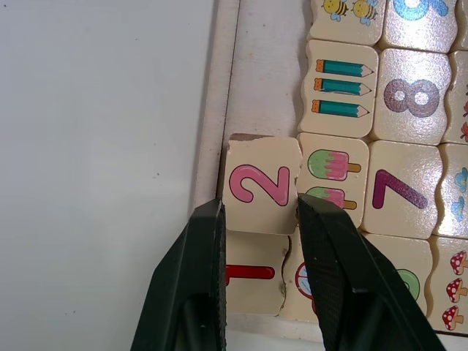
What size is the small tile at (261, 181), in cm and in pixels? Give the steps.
Physical size ≈ 3.3 cm
Edges: (257, 232), (265, 136)
Apparent size = sqrt((265 - 257)^2 + (232 - 136)^2) = 96 px
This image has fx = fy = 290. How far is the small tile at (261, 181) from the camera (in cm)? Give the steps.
Depth = focal length * physical size / apparent size = 290 * 3.3 / 96 = 10.0 cm
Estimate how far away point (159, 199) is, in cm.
11.1
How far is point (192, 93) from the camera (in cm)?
11.1
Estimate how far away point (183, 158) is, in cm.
11.1
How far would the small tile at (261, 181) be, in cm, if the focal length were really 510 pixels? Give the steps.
Depth = focal length * physical size / apparent size = 510 * 3.3 / 96 = 17.5 cm
